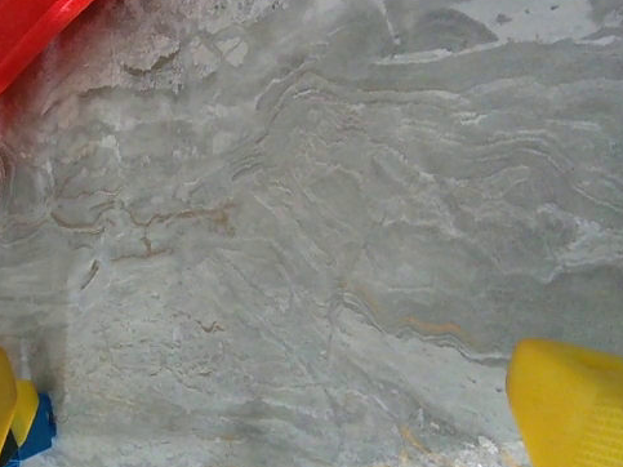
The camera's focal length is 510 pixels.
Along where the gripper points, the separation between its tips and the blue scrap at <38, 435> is 13.3 cm.
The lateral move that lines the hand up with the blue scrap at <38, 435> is 12.9 cm left.
